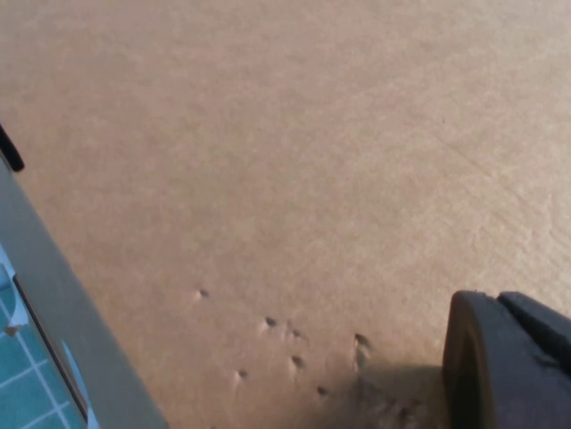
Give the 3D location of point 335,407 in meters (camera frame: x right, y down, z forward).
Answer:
(0.012, 0.040, 0.117)

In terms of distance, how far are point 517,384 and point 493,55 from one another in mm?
144

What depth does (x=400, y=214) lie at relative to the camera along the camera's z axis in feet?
0.48

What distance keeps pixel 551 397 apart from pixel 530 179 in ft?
0.31

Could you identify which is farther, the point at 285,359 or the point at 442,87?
the point at 442,87

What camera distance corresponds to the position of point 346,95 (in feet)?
0.58

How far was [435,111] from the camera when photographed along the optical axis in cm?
17.3

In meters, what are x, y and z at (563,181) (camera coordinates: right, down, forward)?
(0.081, -0.012, 0.157)

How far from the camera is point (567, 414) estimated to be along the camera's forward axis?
7.3 centimetres

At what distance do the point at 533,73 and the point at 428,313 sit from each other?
10.6 cm

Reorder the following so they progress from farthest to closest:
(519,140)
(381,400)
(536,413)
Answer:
(519,140)
(381,400)
(536,413)

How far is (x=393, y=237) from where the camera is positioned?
0.14 m

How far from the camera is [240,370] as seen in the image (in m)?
0.12

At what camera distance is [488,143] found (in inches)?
6.50

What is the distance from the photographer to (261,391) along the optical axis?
0.12 m

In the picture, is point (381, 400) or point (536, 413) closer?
point (536, 413)

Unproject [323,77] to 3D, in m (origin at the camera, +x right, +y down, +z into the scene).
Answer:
(0.015, -0.048, 0.181)

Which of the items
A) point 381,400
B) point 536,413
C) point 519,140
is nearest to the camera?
point 536,413

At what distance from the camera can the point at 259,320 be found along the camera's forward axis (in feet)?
0.42

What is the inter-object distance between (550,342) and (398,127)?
90 millimetres

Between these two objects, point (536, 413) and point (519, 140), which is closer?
point (536, 413)

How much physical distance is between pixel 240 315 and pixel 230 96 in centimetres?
7.8

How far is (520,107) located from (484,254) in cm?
6.2
